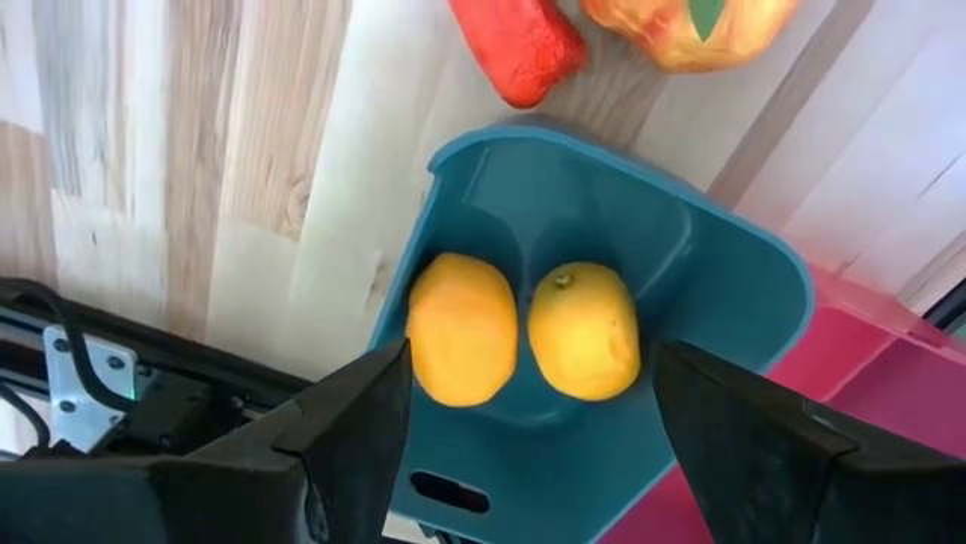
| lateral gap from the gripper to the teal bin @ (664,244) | right 0.08 m |
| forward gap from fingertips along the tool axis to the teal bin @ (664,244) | 0.14 m |
